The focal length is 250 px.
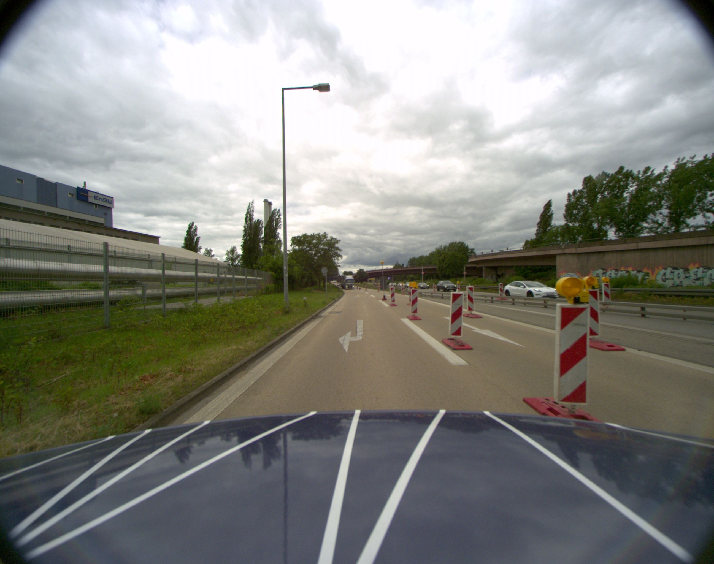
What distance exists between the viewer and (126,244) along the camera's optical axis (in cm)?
3431

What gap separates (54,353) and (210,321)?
3.56 m

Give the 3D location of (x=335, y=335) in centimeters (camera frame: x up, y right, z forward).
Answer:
(-168, -76, 842)

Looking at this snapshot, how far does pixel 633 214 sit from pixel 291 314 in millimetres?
57163

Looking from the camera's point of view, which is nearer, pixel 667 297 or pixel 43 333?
pixel 43 333

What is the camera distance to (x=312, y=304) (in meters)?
18.6

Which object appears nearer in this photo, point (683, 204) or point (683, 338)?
point (683, 338)

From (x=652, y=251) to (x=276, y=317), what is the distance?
116ft

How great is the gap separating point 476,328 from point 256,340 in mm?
7100

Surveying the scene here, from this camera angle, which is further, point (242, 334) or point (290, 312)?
point (290, 312)

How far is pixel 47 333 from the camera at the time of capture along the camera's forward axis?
6.88 metres

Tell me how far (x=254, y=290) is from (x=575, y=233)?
6569cm

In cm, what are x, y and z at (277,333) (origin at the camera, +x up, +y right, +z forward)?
(-154, -258, 805)

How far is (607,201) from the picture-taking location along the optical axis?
142 feet

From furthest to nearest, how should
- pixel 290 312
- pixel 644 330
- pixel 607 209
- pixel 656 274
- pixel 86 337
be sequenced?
pixel 607 209
pixel 656 274
pixel 290 312
pixel 644 330
pixel 86 337

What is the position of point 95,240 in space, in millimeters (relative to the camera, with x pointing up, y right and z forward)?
(5381, -32225, 30802)

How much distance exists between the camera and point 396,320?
36.0 ft

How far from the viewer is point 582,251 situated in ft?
104

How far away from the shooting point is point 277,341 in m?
7.22

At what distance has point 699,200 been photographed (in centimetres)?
3026

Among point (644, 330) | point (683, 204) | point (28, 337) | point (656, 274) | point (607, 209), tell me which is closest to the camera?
point (28, 337)

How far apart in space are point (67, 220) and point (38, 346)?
9950cm

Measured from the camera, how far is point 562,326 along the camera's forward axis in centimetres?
251
